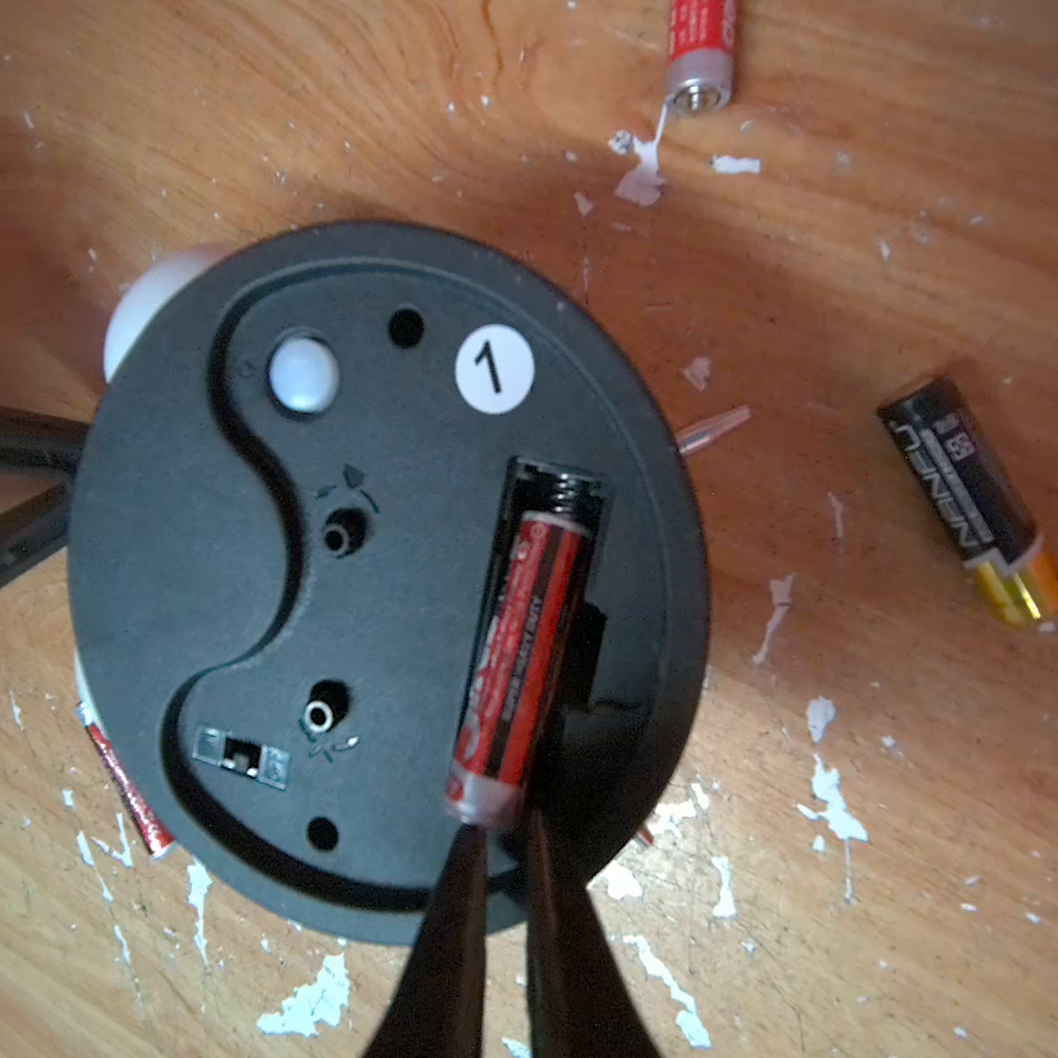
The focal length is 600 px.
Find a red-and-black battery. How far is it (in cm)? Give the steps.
Position in the image: (544, 581)
Opposite edges: (484, 639), (560, 660)
Apparent span = sqrt((560 - 484)^2 + (660 - 639)^2) = 79 px
Real span: about 1.3 cm
Distance from the camera = focal length * real span / apparent span = 600 * 1.3 / 79 = 9.9 cm
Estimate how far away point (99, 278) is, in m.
0.171
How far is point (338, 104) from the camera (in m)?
0.152
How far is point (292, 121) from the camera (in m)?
0.155
